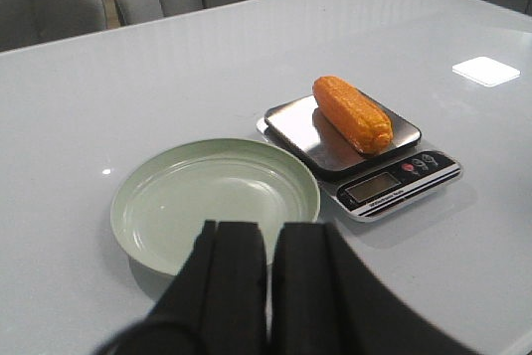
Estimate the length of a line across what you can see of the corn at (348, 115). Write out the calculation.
Real span ≈ 4.7 cm
Edge pixels: (336, 128), (367, 97)
Span in the image = √((367 - 336)² + (128 - 97)²) = 44 px
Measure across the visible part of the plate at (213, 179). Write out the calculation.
Real span ≈ 19.6 cm
Edge pixels: (111, 218), (318, 190)
Span in the image = √((318 - 111)² + (218 - 190)²) = 209 px
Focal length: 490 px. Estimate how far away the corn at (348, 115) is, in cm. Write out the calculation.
Depth = focal length · real span / span in the image = 490 · 4.7 / 44 = 52.3 cm
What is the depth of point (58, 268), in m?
0.438
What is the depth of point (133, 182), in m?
0.497
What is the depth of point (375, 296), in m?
0.081
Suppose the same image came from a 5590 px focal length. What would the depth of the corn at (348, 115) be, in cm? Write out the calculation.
Depth = focal length · real span / span in the image = 5590 · 4.7 / 44 = 597.1 cm
